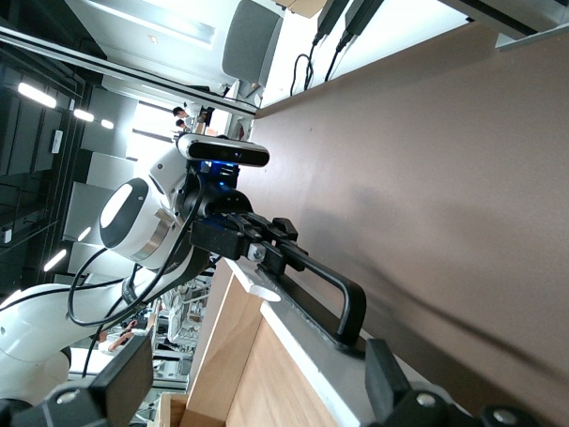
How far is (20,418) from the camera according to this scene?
0.102m

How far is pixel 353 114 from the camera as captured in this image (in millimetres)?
582

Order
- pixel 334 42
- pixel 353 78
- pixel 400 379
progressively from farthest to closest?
1. pixel 334 42
2. pixel 353 78
3. pixel 400 379

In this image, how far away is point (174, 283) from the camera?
15.77 inches

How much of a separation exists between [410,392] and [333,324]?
9.2 cm

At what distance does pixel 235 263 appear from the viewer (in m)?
0.276

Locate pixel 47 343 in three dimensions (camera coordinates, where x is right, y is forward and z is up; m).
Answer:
(-0.324, 0.493, -0.179)

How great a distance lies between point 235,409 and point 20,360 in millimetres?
310

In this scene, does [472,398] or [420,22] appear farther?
[420,22]

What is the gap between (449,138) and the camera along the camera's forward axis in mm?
360

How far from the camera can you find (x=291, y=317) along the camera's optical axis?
0.675 feet

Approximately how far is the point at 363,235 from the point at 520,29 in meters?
0.270

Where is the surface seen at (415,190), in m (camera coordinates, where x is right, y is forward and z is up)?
(0.142, 0.394, 0.026)

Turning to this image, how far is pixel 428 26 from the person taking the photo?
1.438 feet

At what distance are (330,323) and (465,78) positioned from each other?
29.3 cm

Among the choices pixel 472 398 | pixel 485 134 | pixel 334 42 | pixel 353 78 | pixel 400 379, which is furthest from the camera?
pixel 334 42

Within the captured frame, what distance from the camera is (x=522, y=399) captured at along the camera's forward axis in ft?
0.783

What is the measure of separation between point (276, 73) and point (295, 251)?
3.522 ft

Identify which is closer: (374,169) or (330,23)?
(374,169)

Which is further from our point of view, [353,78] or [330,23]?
[330,23]

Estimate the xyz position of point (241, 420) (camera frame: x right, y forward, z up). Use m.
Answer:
(-0.048, 0.404, -0.233)

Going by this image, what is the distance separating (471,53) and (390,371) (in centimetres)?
34.8

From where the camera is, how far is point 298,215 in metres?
0.723
